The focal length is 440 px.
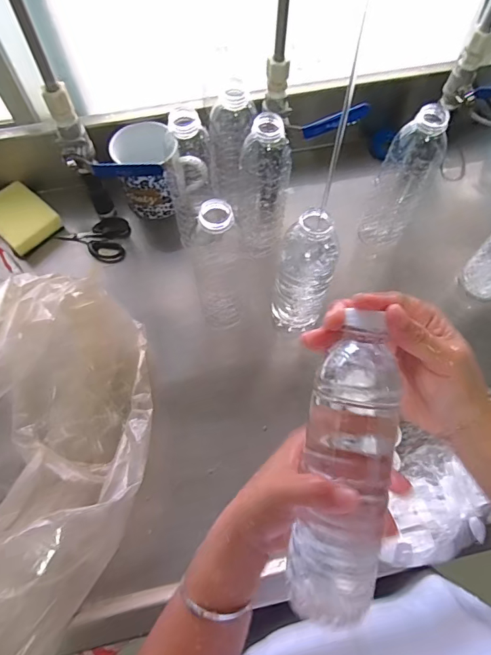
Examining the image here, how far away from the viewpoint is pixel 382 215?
24.40 inches

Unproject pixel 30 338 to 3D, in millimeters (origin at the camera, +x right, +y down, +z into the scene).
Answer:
(-220, 11, 446)

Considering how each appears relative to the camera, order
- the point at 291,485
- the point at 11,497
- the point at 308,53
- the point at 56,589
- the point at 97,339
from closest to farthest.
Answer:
the point at 291,485
the point at 56,589
the point at 11,497
the point at 97,339
the point at 308,53

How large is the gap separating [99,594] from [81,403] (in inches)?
8.08

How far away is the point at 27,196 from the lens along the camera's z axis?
63.5 centimetres

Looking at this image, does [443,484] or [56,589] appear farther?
[443,484]

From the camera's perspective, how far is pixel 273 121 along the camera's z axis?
460mm

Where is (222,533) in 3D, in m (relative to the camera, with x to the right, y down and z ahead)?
(-0.016, 0.147, 0.311)

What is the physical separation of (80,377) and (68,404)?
0.114 feet

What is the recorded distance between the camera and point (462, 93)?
1.855 feet

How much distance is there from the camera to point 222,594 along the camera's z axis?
1.020 feet

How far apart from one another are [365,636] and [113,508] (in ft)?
0.808

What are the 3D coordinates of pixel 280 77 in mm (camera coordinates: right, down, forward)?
(41, -290, 508)

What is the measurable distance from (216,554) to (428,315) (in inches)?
9.02

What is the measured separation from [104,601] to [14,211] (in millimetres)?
521

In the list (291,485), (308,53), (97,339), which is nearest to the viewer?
(291,485)

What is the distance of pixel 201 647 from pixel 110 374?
30.9 cm

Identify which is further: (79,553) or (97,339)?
(97,339)

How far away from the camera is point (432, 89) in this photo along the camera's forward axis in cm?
65.7

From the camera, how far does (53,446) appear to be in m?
0.484

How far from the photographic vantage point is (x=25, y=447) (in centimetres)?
46.7

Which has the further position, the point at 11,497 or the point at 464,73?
the point at 464,73

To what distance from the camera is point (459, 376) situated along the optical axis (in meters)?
0.295
